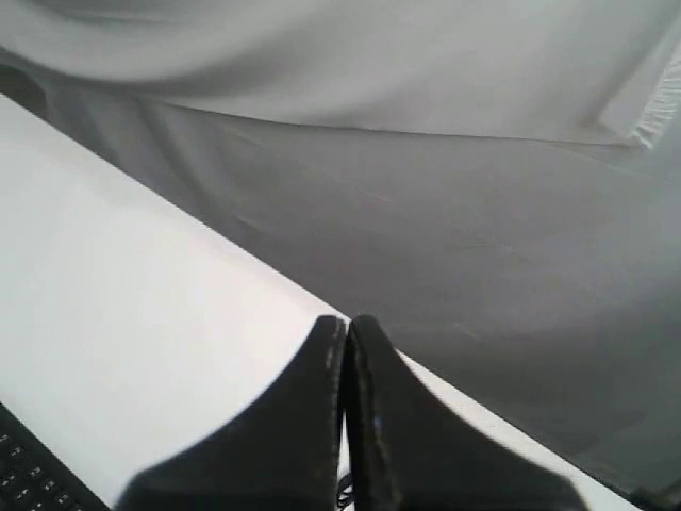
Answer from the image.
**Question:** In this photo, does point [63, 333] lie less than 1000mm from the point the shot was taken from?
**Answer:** yes

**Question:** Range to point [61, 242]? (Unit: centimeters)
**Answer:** 67.9cm

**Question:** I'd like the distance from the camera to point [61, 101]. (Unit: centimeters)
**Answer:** 103.3cm

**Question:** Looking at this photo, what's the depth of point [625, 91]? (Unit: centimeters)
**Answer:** 69.6cm

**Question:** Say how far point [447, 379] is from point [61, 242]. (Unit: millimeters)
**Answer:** 907mm

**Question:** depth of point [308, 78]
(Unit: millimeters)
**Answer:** 951mm

